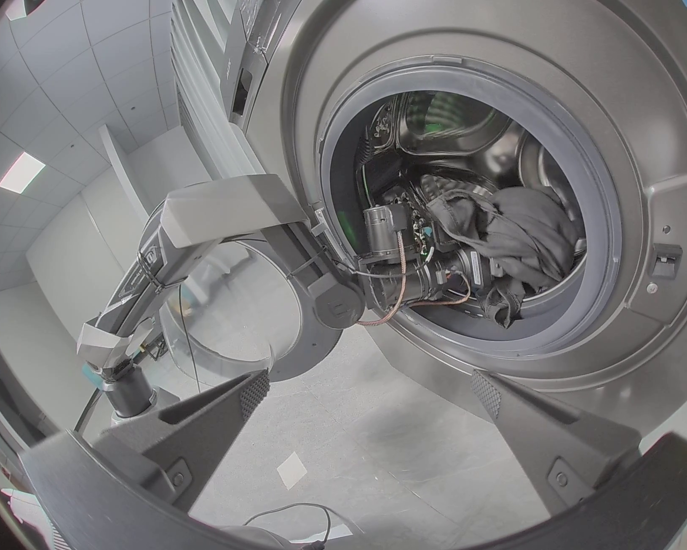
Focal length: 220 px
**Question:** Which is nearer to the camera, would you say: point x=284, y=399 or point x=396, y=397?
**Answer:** point x=396, y=397

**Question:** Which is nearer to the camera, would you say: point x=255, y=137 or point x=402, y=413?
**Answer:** point x=255, y=137

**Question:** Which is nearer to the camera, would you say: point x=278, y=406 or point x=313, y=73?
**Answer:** point x=313, y=73

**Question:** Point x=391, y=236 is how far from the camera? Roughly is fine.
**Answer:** ~225 mm

